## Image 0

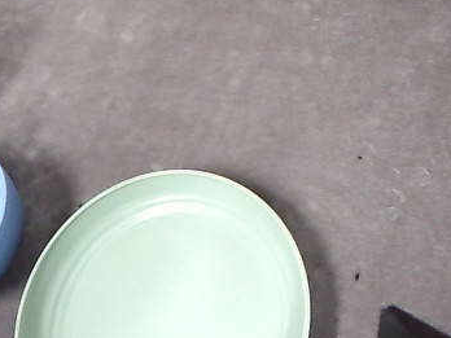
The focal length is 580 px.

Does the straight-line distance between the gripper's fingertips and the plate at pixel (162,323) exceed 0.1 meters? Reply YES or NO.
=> YES
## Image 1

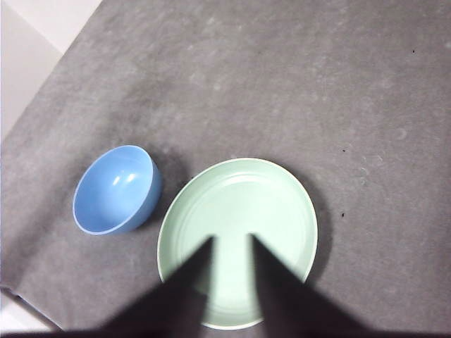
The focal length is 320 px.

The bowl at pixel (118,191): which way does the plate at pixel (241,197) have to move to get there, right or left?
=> left
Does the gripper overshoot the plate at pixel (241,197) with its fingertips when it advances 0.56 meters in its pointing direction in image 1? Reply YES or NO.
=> YES
